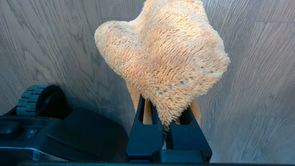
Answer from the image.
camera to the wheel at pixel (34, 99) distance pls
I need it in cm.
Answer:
about 37.1 cm
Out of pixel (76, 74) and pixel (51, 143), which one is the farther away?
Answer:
pixel (76, 74)
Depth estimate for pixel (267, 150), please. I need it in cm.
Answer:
about 42.5 cm
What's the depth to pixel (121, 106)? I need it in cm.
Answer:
about 45.9 cm
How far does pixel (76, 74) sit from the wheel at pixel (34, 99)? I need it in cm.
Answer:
about 11.7 cm
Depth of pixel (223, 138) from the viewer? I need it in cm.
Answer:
about 42.5 cm
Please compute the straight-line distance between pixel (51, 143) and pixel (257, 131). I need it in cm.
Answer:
about 50.4 cm
